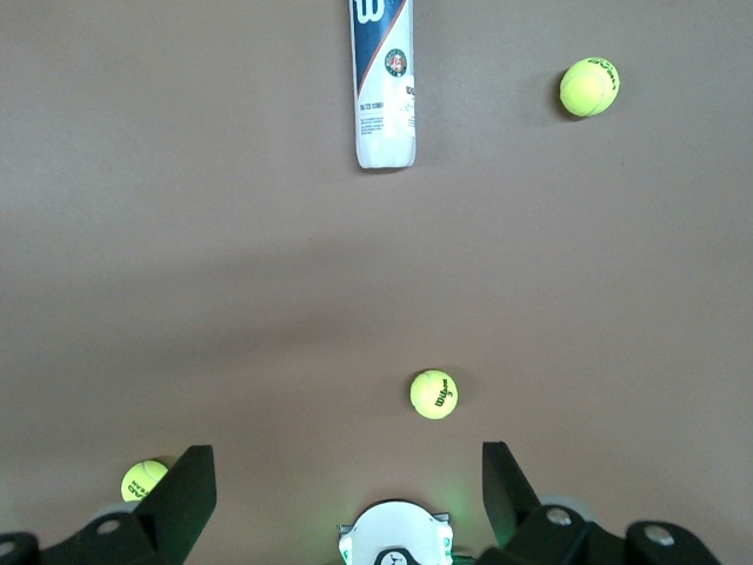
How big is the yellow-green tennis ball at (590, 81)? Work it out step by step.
Physical size ≈ 6.5 cm
Edge pixels: (590, 58), (590, 115)
Apparent size = 115 - 58 = 57 px
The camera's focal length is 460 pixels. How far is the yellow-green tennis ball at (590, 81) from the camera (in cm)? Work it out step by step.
Distance from the camera = focal length × physical size / apparent size = 460 × 6.5 / 57 = 52.5 cm
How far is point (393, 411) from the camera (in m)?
0.698
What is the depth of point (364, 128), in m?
0.543
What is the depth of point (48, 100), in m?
0.577
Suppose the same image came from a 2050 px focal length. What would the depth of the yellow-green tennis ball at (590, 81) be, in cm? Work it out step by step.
Distance from the camera = focal length × physical size / apparent size = 2050 × 6.5 / 57 = 233.8 cm
